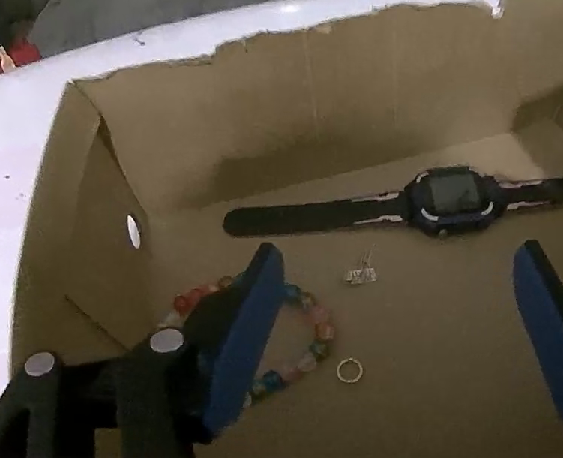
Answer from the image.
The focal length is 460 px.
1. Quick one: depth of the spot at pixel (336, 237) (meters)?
0.262
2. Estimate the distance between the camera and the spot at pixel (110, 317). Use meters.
0.201
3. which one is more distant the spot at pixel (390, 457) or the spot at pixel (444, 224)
spot at pixel (444, 224)
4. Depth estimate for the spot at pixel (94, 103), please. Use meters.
0.217
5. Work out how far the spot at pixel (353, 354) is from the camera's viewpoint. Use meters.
0.223
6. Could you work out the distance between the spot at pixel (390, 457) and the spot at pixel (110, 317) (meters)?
0.139
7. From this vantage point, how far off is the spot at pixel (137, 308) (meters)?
0.234
